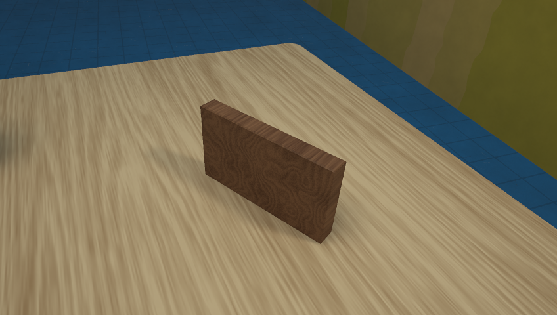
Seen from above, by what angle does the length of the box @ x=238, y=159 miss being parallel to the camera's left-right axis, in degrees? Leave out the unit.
38

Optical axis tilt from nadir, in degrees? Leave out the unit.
53

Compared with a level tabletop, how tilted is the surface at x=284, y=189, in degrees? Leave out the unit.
90

